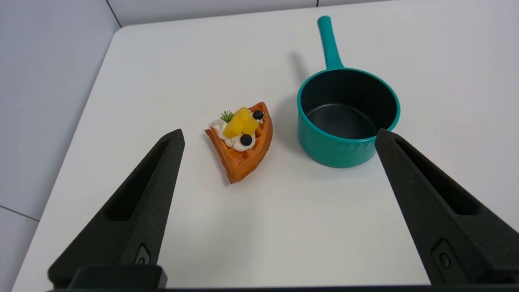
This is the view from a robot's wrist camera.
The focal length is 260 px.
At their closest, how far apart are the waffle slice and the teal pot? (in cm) 3.1 cm
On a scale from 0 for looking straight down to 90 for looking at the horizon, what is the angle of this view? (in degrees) 34 degrees
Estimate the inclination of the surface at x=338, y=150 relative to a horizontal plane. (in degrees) 85 degrees
